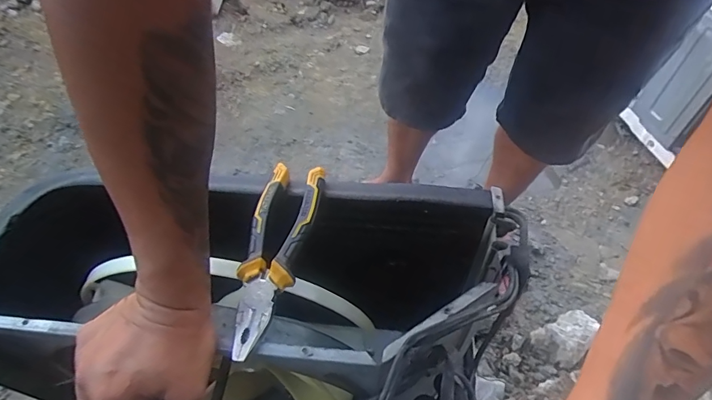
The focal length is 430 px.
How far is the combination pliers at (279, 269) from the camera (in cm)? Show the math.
Edges: (288, 171), (231, 356)
Physical size parallel to the image plane: about 17.0 cm
Size in the image = sqrt((288 - 231)^2 + (356 - 171)^2) = 194 px
Depth = focal length * physical size / size in the image = 430 * 17.0 / 194 = 37.7 cm
